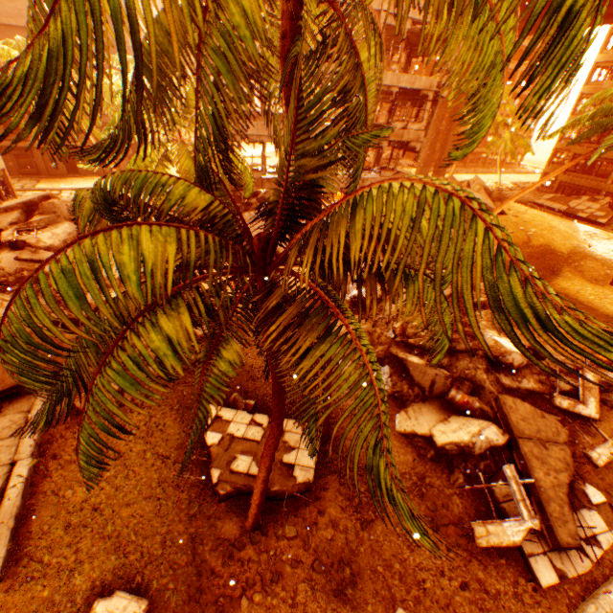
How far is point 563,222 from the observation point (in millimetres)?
30828

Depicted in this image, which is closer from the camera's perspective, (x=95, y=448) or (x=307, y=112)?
(x=95, y=448)

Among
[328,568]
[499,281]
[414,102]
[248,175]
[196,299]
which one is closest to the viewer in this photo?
[499,281]

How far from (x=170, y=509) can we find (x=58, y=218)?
16.5 m

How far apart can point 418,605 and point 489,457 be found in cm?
417

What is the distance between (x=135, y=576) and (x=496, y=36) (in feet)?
36.5

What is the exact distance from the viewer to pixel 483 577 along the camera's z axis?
7.09 metres

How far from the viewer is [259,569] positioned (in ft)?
21.9

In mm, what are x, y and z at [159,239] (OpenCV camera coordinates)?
(-958, -434, 1997)

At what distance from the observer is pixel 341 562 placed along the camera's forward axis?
700 centimetres

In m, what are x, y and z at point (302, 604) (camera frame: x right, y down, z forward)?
(-0.09, 6.20, 6.37)

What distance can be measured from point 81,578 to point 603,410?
15.8 m

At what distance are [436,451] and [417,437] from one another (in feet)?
2.11

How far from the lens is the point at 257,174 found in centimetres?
1880

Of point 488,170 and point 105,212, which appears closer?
point 105,212

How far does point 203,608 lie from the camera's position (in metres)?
6.31

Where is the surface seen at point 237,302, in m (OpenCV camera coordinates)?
(-0.65, -0.04, 2.87)

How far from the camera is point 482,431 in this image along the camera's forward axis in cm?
866

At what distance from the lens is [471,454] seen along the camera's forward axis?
867cm

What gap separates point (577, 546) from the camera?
7285 millimetres

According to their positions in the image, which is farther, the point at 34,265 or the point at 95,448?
the point at 34,265

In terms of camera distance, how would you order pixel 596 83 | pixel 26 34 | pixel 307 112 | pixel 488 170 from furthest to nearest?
1. pixel 488 170
2. pixel 596 83
3. pixel 26 34
4. pixel 307 112

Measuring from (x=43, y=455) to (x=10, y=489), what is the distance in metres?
1.01
